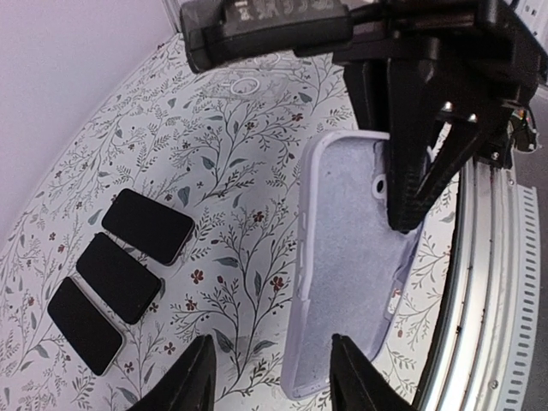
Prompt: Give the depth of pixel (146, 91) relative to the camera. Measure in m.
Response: I'd estimate 0.554 m.

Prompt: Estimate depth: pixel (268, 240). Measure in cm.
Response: That's 34.5 cm.

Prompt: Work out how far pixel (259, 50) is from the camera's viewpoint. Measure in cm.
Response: It's 7.5 cm away.

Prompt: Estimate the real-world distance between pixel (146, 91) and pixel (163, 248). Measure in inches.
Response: Roughly 15.0 in.

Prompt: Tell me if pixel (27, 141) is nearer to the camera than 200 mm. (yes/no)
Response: no

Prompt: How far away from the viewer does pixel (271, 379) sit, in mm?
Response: The camera is 263 mm from pixel (271, 379).

